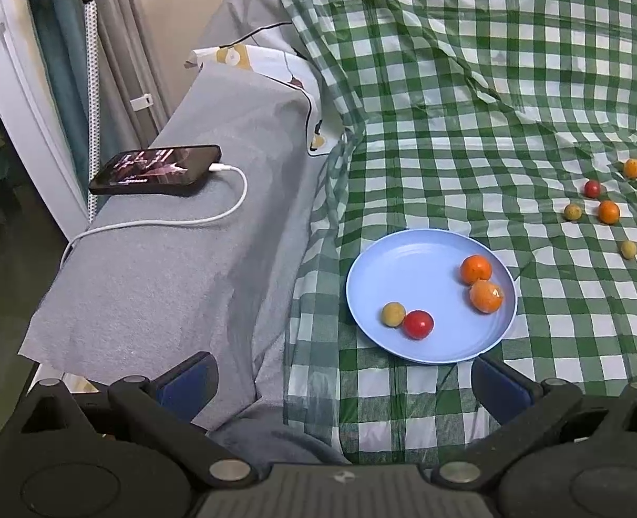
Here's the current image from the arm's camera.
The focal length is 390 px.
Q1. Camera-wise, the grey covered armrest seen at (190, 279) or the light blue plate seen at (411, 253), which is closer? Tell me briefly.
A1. It's the grey covered armrest.

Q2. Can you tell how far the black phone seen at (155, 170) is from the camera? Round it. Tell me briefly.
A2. It's about 39 cm away.

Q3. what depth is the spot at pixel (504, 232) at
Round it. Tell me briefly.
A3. About 51 cm from the camera.

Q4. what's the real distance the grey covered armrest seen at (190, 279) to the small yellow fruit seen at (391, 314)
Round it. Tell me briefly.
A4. I'd say 21 cm.

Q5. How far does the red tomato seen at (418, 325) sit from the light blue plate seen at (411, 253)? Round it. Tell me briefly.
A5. Estimated: 12 cm.

